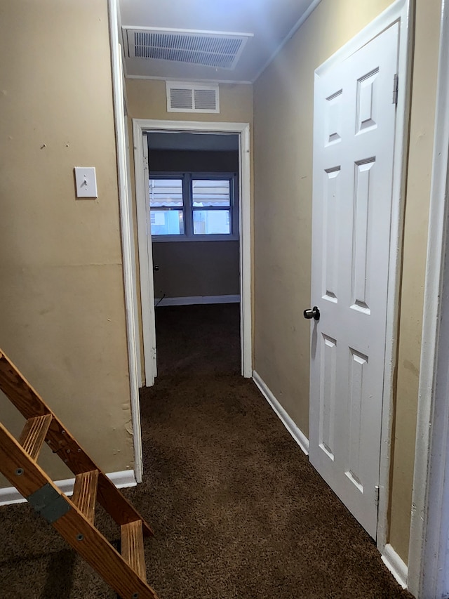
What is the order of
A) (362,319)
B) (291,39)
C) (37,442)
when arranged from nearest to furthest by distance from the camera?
(37,442), (362,319), (291,39)

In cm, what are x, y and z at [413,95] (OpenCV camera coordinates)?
(60, -64, 131)

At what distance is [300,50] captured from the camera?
7.24 ft

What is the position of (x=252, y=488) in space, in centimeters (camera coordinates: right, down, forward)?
(14, 93, 206)

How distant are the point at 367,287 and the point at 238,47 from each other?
1.76m

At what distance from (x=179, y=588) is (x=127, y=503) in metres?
0.37

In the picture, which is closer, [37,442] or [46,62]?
[37,442]

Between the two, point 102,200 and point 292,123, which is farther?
point 292,123

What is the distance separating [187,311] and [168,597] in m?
4.76

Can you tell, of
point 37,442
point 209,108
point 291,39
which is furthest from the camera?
point 209,108

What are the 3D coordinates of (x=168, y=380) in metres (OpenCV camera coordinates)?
(-0.47, 0.68, 3.48)

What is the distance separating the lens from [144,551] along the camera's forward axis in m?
1.66

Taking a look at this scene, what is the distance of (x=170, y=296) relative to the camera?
6621 mm

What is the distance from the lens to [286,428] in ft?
8.66

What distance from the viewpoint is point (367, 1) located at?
1.55 metres

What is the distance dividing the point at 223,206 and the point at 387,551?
5.83 m

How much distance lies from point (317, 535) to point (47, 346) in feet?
4.72

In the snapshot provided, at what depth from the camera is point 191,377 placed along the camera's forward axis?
3547mm

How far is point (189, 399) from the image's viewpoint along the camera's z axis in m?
3.11

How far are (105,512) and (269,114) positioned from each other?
8.25 feet

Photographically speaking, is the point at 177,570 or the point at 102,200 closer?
the point at 177,570

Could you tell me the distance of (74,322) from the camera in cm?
193

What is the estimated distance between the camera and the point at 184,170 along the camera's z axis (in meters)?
6.45
